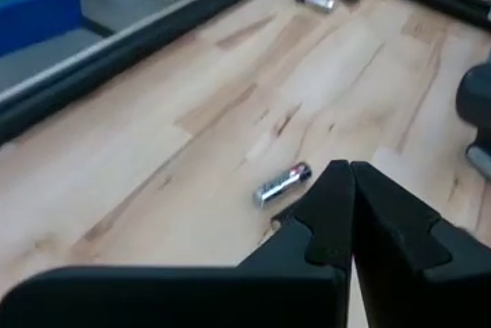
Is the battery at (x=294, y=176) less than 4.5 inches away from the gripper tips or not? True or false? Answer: false
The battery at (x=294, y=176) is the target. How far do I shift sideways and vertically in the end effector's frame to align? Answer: left 0.8 inches and down 4.2 inches
